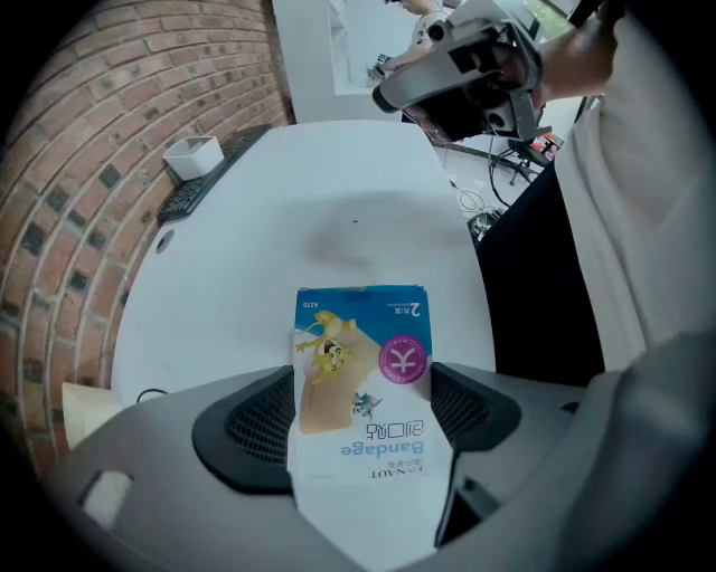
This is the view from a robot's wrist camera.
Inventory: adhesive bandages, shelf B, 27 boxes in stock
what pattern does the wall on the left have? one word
Brick

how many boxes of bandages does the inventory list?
27 boxes

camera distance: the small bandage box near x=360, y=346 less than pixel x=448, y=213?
yes

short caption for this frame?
Gripper holding a bandage box

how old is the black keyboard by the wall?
Can't tell the keyboard's age from a photo.

